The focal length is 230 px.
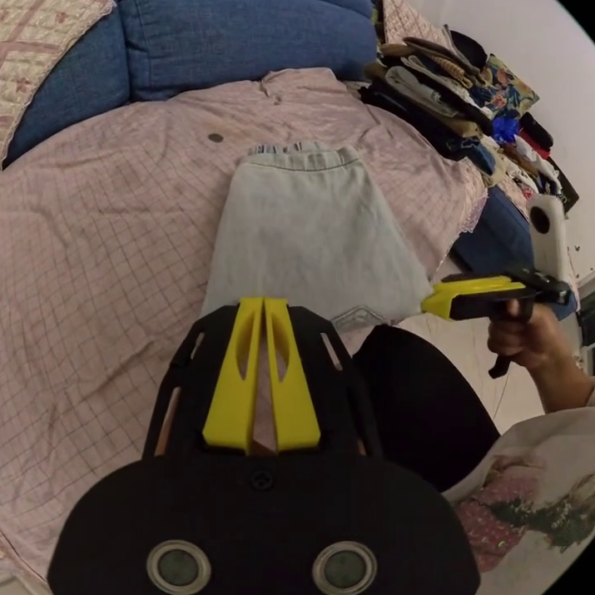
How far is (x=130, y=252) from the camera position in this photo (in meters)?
0.585

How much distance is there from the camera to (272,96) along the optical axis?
123.9 centimetres

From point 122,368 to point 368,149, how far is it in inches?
60.42

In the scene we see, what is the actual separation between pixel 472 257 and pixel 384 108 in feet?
8.791

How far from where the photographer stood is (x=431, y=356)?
2.209 feet

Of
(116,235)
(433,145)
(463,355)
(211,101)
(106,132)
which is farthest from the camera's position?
(463,355)

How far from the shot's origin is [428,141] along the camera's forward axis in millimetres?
1535

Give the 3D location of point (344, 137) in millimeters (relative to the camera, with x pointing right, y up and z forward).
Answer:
(302, 934, 1187)

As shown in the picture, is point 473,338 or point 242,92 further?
point 473,338

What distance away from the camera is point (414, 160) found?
1305 mm

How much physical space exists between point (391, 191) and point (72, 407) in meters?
1.475

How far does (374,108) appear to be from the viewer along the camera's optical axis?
1579 mm

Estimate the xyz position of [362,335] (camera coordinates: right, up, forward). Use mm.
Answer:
(196, -113, 686)

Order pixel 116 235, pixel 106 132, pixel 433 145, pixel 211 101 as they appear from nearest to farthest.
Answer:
pixel 116 235 → pixel 106 132 → pixel 211 101 → pixel 433 145

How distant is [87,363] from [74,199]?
677mm

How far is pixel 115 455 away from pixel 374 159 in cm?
163.5

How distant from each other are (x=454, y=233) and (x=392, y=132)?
2.960 feet

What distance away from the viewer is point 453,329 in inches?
115.35

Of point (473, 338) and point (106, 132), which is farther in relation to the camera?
point (473, 338)

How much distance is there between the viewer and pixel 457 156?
152.0cm

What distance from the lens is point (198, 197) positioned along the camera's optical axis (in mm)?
732

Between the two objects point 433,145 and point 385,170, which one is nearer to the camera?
point 385,170

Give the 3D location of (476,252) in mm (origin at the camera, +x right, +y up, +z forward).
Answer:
(2783, 688, 3011)
